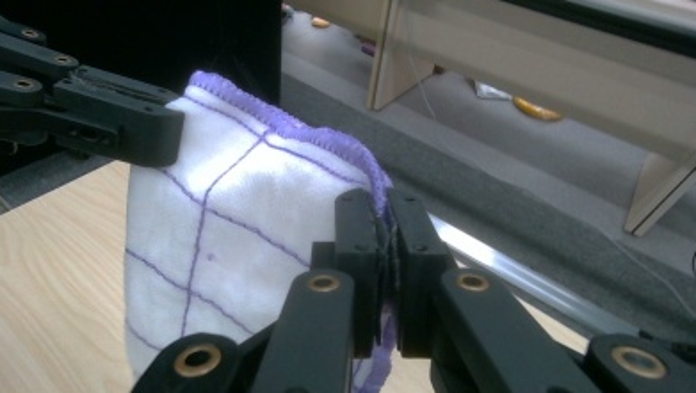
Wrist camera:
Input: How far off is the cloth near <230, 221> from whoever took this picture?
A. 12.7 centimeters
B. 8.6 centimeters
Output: A. 12.7 centimeters
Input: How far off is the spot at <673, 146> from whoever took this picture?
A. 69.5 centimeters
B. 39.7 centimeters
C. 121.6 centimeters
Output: C. 121.6 centimeters
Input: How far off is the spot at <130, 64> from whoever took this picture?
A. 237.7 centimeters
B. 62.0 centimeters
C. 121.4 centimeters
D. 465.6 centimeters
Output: C. 121.4 centimeters
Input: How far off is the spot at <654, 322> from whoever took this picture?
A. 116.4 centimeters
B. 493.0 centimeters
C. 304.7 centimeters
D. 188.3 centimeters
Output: A. 116.4 centimeters
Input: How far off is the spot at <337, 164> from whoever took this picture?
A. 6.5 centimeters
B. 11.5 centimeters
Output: B. 11.5 centimeters
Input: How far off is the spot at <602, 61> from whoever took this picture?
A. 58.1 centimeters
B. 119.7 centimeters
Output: B. 119.7 centimeters
